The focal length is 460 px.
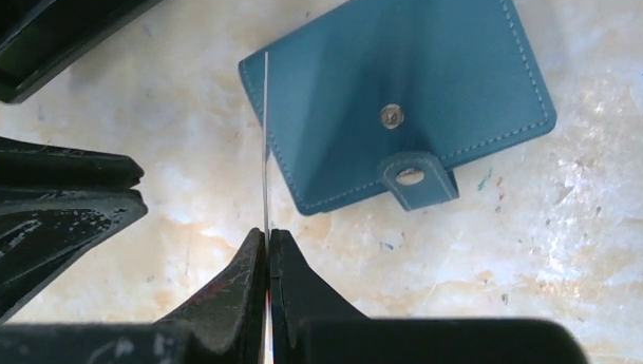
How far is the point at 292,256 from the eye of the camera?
114mm

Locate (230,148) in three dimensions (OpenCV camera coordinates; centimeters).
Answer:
(-4.5, -1.7, 22.4)

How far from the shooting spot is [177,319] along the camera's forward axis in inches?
2.92

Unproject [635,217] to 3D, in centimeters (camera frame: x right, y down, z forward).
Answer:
(11.9, 1.4, 18.3)

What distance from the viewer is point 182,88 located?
222 mm

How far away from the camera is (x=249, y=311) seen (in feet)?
0.27

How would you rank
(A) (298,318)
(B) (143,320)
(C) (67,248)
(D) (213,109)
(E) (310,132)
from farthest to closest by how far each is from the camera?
1. (B) (143,320)
2. (D) (213,109)
3. (E) (310,132)
4. (C) (67,248)
5. (A) (298,318)

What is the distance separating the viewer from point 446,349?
1.32 inches

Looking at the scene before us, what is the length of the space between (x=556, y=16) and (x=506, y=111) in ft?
0.14

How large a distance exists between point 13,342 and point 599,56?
0.640 ft

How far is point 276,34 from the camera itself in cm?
20.2

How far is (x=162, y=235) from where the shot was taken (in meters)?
0.25

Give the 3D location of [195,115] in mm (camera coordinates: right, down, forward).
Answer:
(-63, -33, 224)

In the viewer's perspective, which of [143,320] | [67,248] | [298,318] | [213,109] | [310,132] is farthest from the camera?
[143,320]

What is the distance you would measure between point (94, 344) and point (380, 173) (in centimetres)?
15.2

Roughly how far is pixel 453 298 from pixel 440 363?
19.1 cm

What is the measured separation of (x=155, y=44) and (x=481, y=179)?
165 millimetres

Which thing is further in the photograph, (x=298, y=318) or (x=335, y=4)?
(x=335, y=4)

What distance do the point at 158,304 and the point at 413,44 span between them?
8.03 inches

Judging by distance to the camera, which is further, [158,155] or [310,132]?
[158,155]

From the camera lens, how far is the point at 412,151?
0.588ft

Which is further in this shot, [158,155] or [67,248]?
[158,155]

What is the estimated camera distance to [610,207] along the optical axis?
0.18 metres
